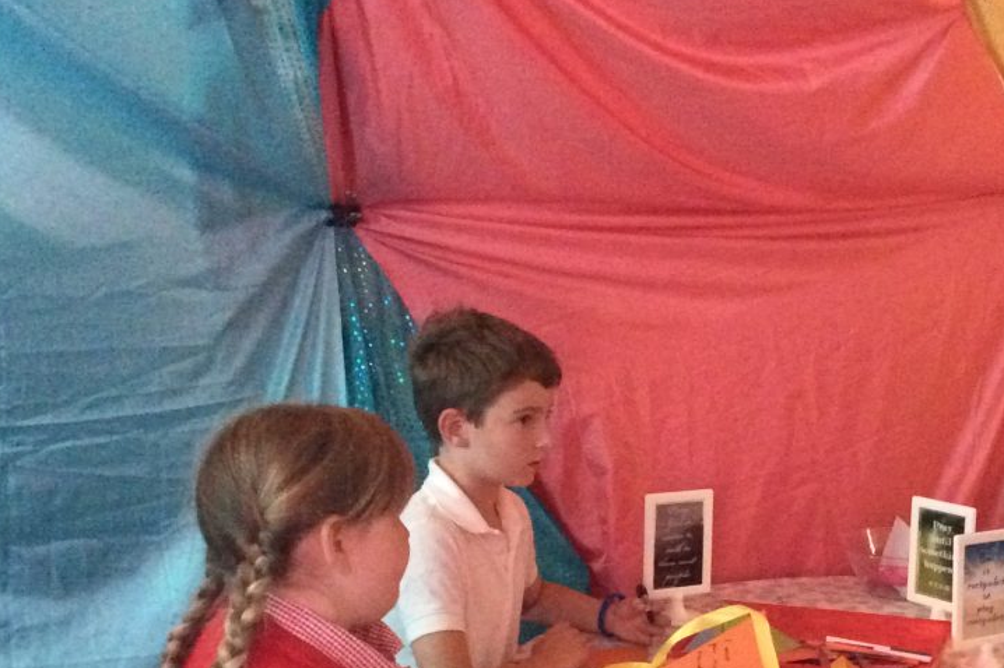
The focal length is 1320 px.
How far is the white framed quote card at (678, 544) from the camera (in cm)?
245.3
